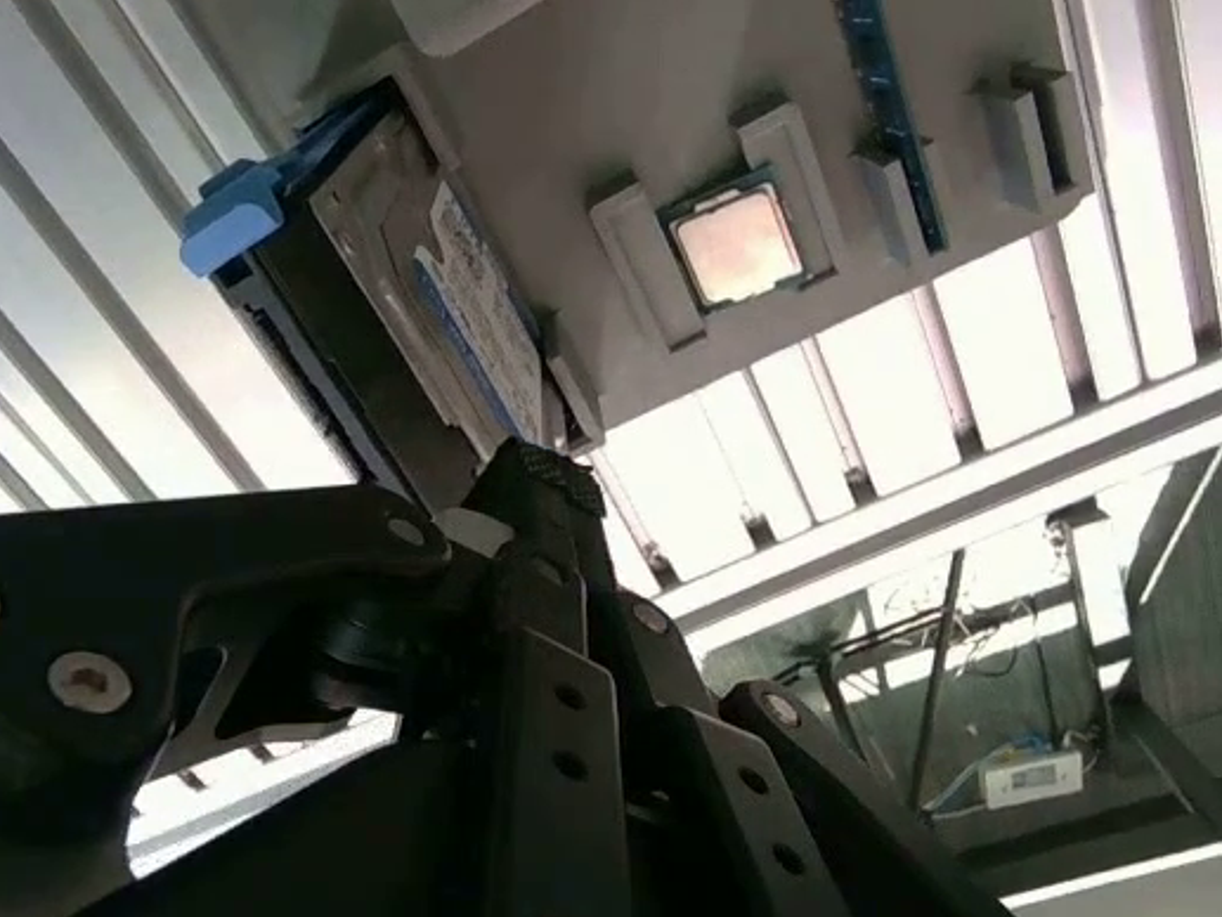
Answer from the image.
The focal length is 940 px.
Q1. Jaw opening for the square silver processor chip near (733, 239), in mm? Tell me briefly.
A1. The physical width of the square silver processor chip near (733, 239) comes out to 31 mm.

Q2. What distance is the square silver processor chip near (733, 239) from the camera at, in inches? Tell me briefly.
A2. The distance between the lens and the square silver processor chip near (733, 239) is 11.2 in.

